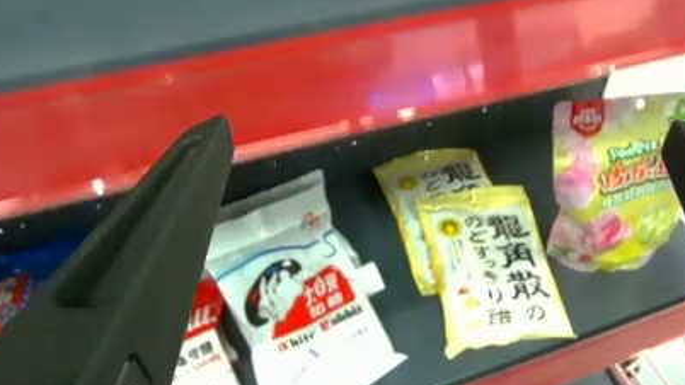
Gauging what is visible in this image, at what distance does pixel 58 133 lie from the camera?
0.666ft

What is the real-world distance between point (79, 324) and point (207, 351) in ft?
1.56

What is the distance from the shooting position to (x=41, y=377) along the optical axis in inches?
2.91

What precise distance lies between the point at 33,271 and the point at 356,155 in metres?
0.37

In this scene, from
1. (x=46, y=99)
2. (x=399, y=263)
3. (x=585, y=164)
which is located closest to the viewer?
(x=46, y=99)

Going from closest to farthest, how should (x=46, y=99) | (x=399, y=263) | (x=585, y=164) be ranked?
(x=46, y=99) → (x=585, y=164) → (x=399, y=263)

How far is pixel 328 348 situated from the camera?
542 mm

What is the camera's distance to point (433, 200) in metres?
0.65

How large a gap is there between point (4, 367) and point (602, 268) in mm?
618

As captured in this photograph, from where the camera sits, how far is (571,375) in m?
0.57

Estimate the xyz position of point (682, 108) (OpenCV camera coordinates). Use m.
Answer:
(0.327, -0.081, 0.500)

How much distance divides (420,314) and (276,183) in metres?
0.23

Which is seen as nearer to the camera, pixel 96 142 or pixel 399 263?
pixel 96 142

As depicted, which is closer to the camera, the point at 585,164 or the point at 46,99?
the point at 46,99

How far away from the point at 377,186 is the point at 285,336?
0.23 meters

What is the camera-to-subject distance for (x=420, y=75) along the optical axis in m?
0.22

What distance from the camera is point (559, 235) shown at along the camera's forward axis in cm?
58.7

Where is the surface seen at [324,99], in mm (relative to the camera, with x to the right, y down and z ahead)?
(-7, -36, 216)

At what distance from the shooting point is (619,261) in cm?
58.4

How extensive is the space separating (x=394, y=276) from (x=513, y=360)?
0.15 meters

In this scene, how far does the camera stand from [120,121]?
8.06 inches

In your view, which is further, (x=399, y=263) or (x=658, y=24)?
(x=399, y=263)

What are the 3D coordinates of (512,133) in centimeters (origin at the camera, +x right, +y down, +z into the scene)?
(22.9, -7.9, 73.3)
